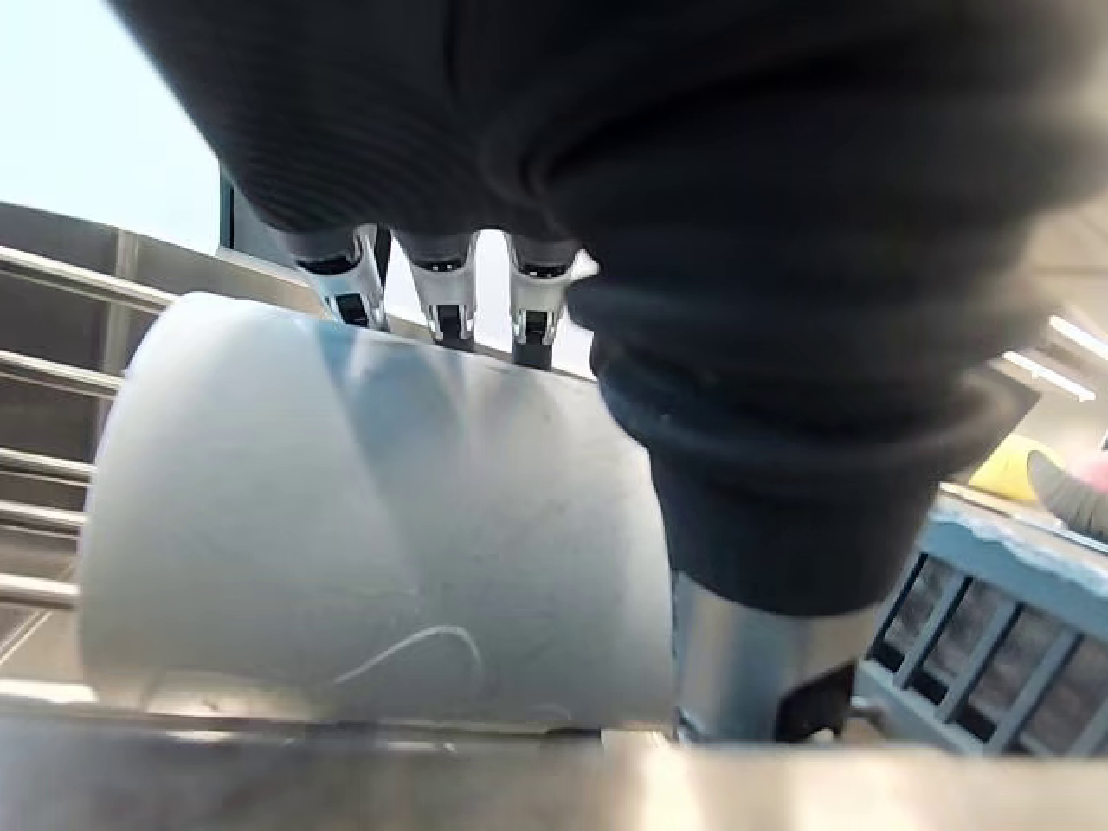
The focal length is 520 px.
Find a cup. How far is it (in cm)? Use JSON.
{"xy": [347, 520], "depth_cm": 9.6}
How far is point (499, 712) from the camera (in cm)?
9.7
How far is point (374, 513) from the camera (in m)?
0.098
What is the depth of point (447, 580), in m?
0.100
